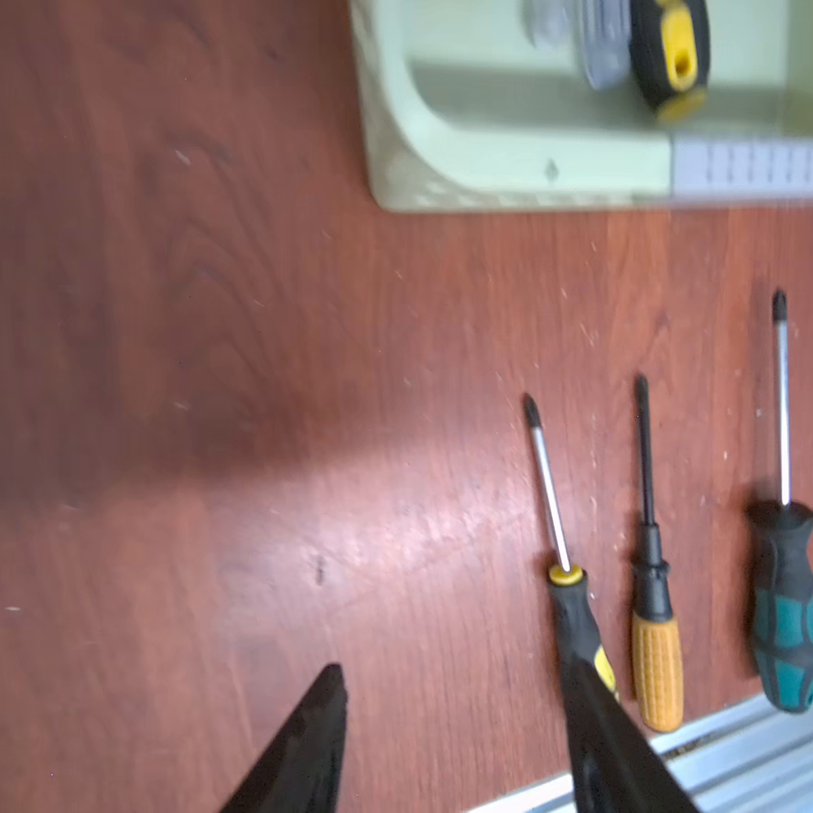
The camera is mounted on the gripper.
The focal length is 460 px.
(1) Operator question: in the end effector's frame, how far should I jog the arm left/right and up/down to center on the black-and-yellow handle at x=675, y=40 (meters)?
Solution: It's 0.077 m right and 0.126 m up in the gripper's frame.
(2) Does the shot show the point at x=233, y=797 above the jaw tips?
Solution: No.
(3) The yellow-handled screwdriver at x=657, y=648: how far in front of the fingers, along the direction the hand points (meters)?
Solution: Around 0.081 m to go.
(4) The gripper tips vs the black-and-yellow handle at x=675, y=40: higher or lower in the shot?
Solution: In the shot, the gripper tips appear lower than the black-and-yellow handle at x=675, y=40.
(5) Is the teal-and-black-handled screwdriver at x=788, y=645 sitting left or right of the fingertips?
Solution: My answer: right.
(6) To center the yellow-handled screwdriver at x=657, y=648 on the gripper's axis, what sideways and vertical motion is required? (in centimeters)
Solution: Go 9.1 cm right and 10.1 cm down.
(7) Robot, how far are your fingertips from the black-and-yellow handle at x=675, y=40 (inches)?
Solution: Approximately 8.0 in.
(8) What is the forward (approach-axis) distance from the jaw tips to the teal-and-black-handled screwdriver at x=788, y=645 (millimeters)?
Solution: About 92 mm, forward only.
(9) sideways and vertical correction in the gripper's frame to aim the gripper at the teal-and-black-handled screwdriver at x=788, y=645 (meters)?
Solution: Move 0.164 m right and 0.114 m down.
